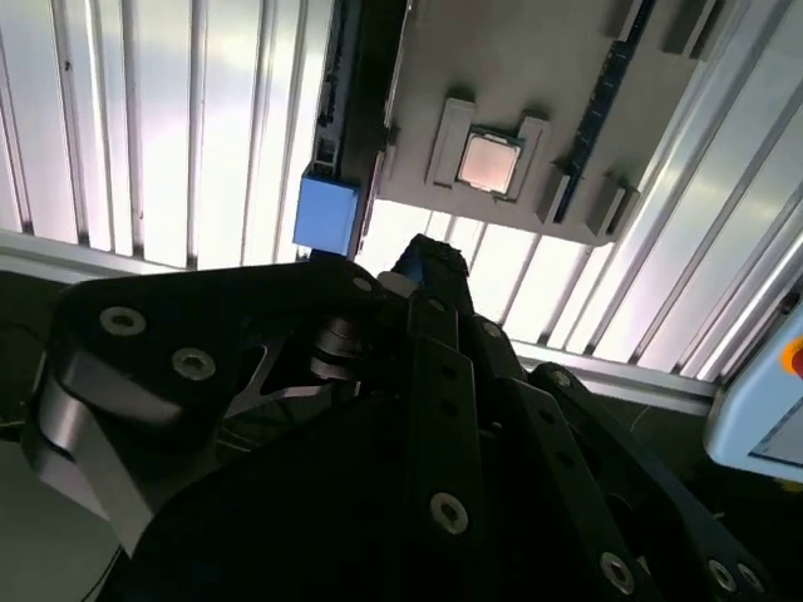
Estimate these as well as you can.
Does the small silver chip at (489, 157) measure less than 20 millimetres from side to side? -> no
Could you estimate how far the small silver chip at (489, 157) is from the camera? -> It's roughly 30.8 centimetres from the lens.
